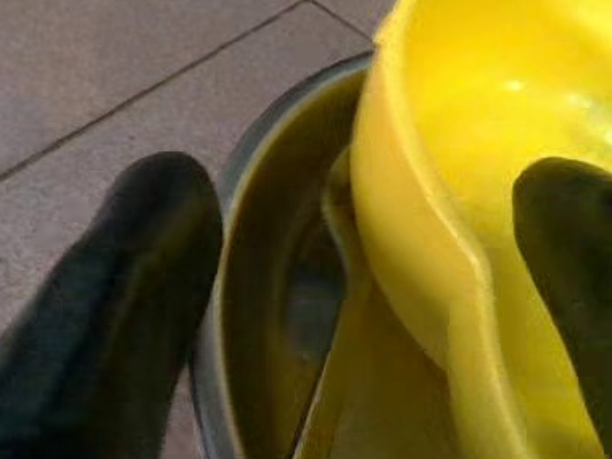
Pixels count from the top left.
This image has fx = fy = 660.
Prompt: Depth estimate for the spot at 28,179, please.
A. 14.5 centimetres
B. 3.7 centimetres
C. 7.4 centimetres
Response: A

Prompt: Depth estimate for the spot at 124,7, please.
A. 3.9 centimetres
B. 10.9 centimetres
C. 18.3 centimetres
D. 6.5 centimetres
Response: C

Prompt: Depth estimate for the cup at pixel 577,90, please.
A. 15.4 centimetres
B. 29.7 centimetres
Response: A

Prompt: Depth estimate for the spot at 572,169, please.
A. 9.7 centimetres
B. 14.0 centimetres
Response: A

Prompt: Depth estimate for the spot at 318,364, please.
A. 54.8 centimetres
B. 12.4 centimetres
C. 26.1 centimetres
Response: B

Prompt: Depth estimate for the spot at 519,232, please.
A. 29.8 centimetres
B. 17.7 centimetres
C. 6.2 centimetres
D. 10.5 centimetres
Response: D

